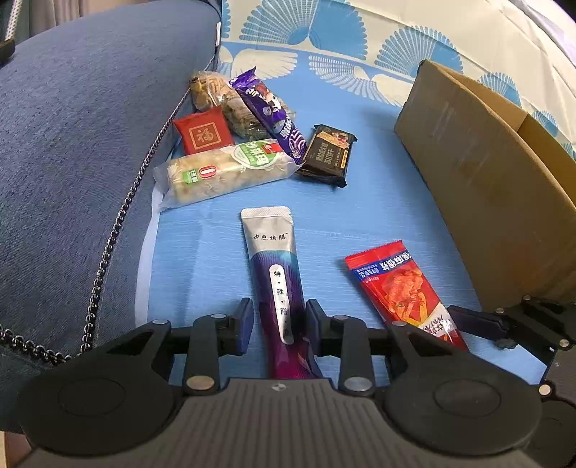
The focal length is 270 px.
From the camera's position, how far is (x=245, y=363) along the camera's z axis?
0.14 meters

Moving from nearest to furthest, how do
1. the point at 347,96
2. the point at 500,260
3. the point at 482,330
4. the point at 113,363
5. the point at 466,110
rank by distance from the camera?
the point at 113,363
the point at 482,330
the point at 500,260
the point at 466,110
the point at 347,96

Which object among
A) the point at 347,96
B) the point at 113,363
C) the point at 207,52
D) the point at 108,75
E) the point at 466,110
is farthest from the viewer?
the point at 347,96

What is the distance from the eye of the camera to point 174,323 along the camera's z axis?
157mm

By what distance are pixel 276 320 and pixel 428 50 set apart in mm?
688

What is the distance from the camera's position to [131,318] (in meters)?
0.15

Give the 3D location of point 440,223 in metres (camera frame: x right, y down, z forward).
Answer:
(0.172, -0.019, 0.252)

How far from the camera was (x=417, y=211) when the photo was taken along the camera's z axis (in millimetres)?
257

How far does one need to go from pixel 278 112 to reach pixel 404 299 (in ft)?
0.67

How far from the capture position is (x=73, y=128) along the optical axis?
9.6 centimetres

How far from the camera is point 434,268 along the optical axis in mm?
214

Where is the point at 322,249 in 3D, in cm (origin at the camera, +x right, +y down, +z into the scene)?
(3.2, 0.7, 20.9)

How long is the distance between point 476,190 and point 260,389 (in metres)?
0.26

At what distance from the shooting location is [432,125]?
0.27 m

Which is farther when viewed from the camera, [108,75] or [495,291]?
[495,291]

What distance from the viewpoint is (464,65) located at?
46.1 cm

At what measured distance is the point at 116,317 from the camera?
133 mm

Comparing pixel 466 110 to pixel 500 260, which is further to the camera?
pixel 466 110

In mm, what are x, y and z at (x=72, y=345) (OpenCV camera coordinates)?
(-99, 50, 90)

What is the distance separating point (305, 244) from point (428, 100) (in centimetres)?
25.4

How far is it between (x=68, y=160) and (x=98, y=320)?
8.5 cm

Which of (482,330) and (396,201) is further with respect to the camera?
(396,201)

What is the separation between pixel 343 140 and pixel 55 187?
277 mm
